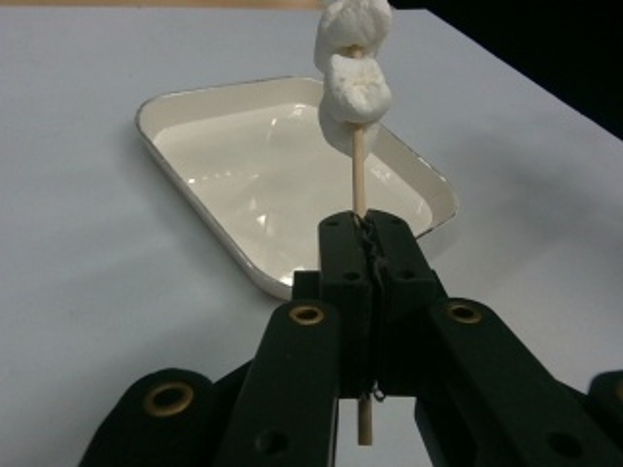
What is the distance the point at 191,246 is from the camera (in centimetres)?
19.8

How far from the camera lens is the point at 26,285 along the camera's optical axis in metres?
0.162

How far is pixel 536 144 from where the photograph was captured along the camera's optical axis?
38.9 cm

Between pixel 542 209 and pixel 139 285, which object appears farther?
pixel 542 209

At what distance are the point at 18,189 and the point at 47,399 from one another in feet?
0.332

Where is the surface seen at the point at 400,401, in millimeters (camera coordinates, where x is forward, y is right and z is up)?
(175, 37, -70)

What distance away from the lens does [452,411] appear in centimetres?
6.5

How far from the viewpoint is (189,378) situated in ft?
0.200

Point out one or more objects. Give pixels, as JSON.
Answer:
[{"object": "thin wooden skewer", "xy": [357, 179]}]

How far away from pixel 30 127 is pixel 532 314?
288 mm

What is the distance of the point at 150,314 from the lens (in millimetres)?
169

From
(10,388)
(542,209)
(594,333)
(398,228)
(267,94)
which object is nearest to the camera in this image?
(398,228)

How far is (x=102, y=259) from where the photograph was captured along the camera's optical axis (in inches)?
7.04

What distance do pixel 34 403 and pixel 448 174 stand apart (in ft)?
0.900

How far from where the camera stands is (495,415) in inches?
2.00

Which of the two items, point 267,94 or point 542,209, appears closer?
point 267,94

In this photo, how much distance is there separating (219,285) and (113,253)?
4.7 centimetres

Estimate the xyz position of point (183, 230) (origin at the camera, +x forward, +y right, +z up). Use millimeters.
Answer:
(202, -61, 1)
